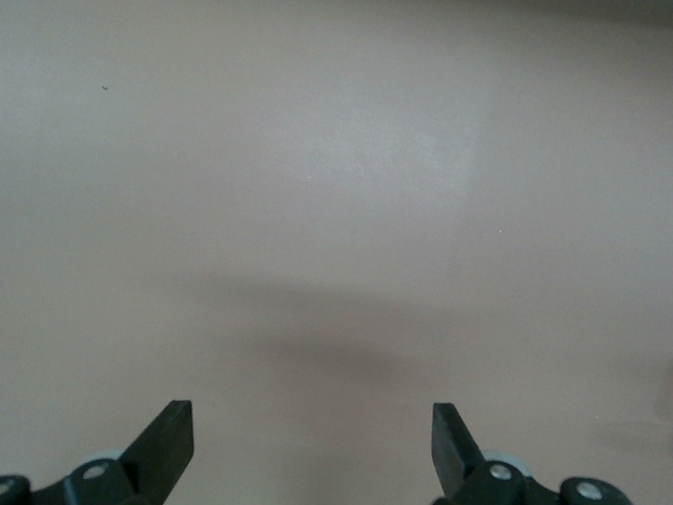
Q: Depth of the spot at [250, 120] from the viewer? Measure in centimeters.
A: It's about 55.7 centimeters away.
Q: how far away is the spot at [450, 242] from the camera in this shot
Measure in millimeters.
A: Its depth is about 567 millimeters.
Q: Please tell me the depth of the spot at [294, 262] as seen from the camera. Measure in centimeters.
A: Maybe 58.0 centimeters.
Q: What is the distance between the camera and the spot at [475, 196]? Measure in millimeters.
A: Somewhere near 558 millimeters.
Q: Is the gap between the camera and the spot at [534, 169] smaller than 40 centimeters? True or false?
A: False
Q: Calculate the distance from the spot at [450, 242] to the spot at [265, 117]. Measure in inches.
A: That's roughly 12.1 inches.
